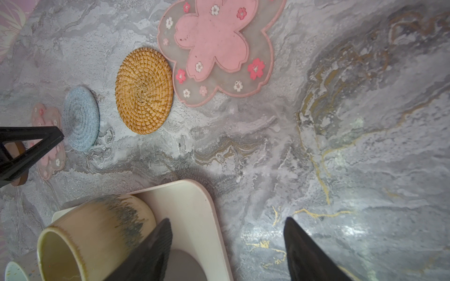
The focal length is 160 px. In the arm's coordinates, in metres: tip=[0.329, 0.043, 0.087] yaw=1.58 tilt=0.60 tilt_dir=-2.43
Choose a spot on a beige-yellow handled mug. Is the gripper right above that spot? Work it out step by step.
Beige-yellow handled mug: pixel (97, 231)
Where the gripper would land: (254, 187)
Gap right in the picture ≈ -0.132 m
Gap up in the picture ≈ -0.035 m
Picture right, in the arm's axes = (cos(yaw), sin(yaw)) = (cos(1.58), sin(1.58)) = (-0.009, 1.000)
Picture up, in the arm's axes = (-sin(yaw), cos(yaw)) = (-1.000, -0.009)
Move = gap right × picture right + gap up × picture up = -0.132 × (-0.009, 1.000) + (-0.035) × (-1.000, -0.009) = (0.036, -0.132) m
Goal = tip + move = (0.329, 0.043) + (0.036, -0.132) = (0.365, -0.089) m
Length of the move = √(0.036² + (-0.132)²) = 0.137 m
Lined up (within 0.02 m)? 0.137 ≥ 0.02, so no
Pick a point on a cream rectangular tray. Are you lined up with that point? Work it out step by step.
Cream rectangular tray: pixel (190, 201)
Where the gripper would land: (254, 187)
Gap right in the picture ≈ -0.078 m
Gap up in the picture ≈ -0.026 m
Picture right, in the arm's axes = (cos(yaw), sin(yaw)) = (cos(1.58), sin(1.58)) = (-0.009, 1.000)
Picture up, in the arm's axes = (-sin(yaw), cos(yaw)) = (-1.000, -0.009)
Move = gap right × picture right + gap up × picture up = -0.078 × (-0.009, 1.000) + (-0.026) × (-1.000, -0.009) = (0.027, -0.078) m
Goal = tip + move = (0.329, 0.043) + (0.027, -0.078) = (0.356, -0.035) m
Length of the move = √(0.027² + (-0.078)²) = 0.083 m
Lined up (within 0.02 m)? 0.083 ≥ 0.02, so no
